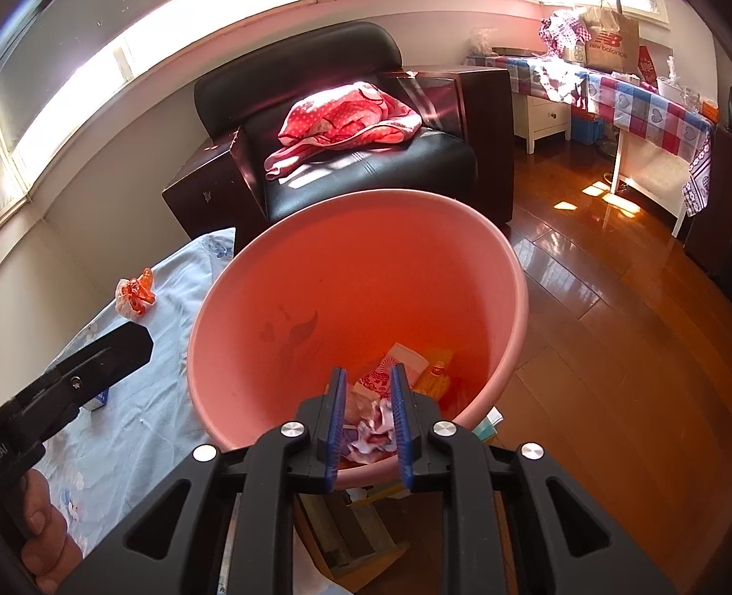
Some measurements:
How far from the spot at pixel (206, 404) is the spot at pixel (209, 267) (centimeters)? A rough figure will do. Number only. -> 21
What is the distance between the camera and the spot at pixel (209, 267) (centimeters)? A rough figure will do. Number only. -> 31
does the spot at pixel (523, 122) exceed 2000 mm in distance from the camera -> no
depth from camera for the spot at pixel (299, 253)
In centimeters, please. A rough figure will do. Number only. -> 26
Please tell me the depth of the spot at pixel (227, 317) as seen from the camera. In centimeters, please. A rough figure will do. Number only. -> 22
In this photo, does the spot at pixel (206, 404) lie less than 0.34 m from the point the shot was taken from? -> yes
